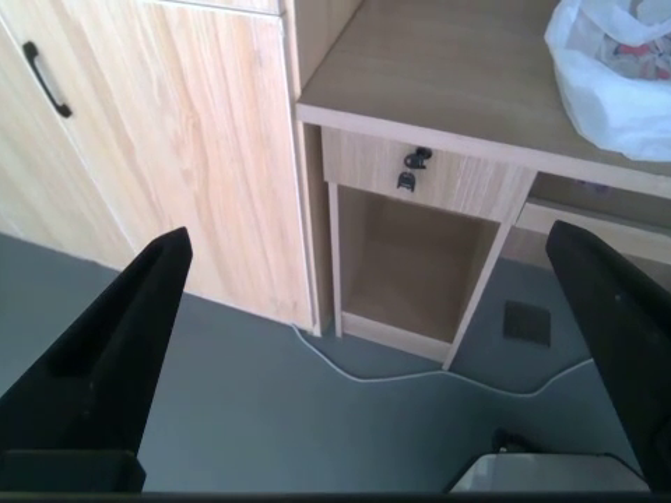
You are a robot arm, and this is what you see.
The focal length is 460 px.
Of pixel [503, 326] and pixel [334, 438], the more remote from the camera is pixel [503, 326].
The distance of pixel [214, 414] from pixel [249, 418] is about 8.0 cm.
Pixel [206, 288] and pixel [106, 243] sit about 25.6 cm from each other.
